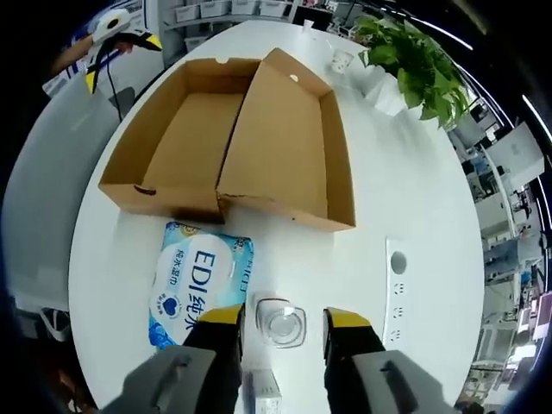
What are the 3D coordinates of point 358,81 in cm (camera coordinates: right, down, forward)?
(25.7, -49.3, 44.9)

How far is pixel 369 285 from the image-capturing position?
24.3 cm

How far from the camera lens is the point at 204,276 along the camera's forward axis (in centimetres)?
14.5

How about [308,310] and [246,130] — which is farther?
[308,310]

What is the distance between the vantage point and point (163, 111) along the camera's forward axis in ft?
0.70

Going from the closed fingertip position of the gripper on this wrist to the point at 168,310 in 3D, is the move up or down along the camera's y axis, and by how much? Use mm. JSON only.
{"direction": "down", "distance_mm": 22}

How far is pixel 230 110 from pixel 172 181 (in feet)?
0.57

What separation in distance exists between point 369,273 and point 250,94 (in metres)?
0.30

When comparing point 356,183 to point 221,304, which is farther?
point 356,183

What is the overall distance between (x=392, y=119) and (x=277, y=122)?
430 mm

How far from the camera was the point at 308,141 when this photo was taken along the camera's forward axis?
25.3 centimetres

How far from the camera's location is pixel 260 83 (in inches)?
8.10

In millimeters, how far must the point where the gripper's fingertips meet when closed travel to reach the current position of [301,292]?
101

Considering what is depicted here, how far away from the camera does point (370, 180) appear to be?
0.993ft

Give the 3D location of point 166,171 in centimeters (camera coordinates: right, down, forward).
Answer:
(-18.0, -8.0, 22.6)

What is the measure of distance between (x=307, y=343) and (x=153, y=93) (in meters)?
0.42

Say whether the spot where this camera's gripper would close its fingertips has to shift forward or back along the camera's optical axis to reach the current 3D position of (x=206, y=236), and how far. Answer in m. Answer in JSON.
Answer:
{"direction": "forward", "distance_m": 0.032}

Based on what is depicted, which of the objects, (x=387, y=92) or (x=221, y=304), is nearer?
(x=221, y=304)

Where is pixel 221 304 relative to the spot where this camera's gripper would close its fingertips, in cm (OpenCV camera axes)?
(-6.8, 1.7, 1.7)

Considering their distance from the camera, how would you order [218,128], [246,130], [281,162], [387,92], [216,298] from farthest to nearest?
[387,92]
[218,128]
[281,162]
[246,130]
[216,298]

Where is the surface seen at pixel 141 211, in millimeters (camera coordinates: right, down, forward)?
(-195, -16, 191)

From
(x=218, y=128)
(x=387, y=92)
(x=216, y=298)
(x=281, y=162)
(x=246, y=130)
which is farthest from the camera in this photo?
(x=387, y=92)

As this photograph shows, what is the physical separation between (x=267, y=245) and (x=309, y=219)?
7.5 cm

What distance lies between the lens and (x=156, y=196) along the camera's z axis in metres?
0.14

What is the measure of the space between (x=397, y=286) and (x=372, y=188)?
180 millimetres

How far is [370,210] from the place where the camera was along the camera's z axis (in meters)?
0.28

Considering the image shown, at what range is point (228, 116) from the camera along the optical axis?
27.9 centimetres
